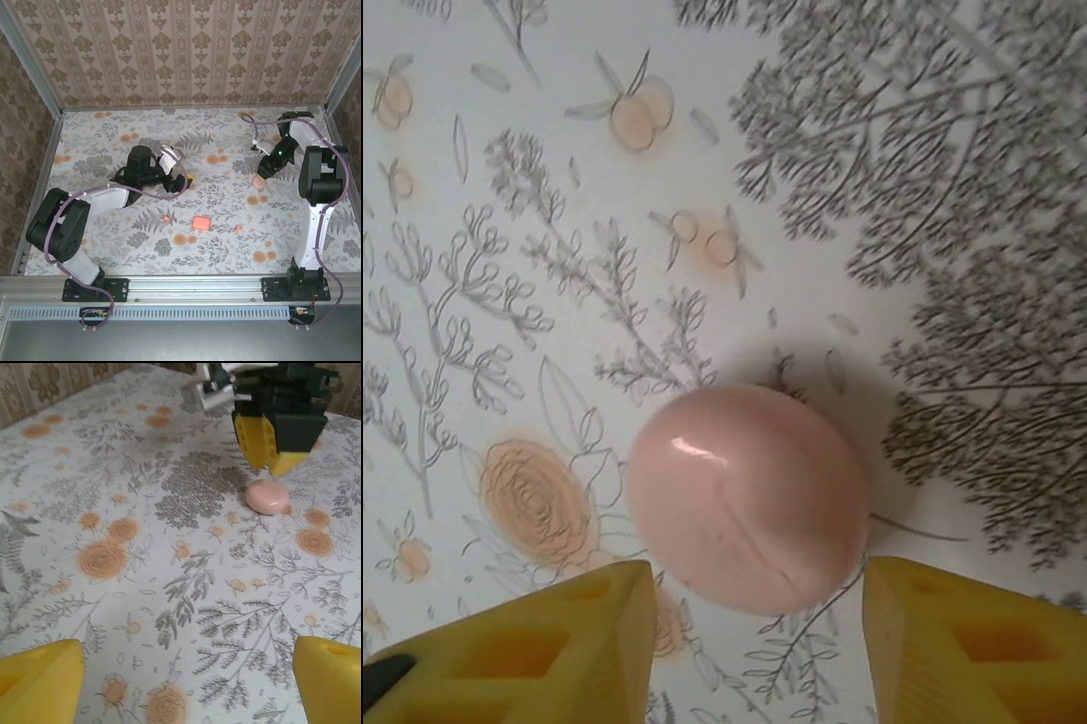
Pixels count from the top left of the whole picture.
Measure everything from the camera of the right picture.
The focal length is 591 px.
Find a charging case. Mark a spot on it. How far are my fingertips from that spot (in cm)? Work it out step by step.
Where the fingertips would meet: at (759, 585), depth ≈ 9.3 cm
Charging case: at (748, 497), depth ≈ 10.0 cm
Ahead = object depth − fingertip depth = 10.0 − 9.3 = 0.7 cm
Right of the fingertips ≈ -0.2 cm
Down from the fingertips ≈ -1.3 cm
Total distance = √(ahead² + right² + down²) = √(0.7² + (-0.2)² + (-1.3)²) = 1.5 cm
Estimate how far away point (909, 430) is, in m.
0.113
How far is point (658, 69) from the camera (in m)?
0.112
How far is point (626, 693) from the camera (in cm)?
7.6
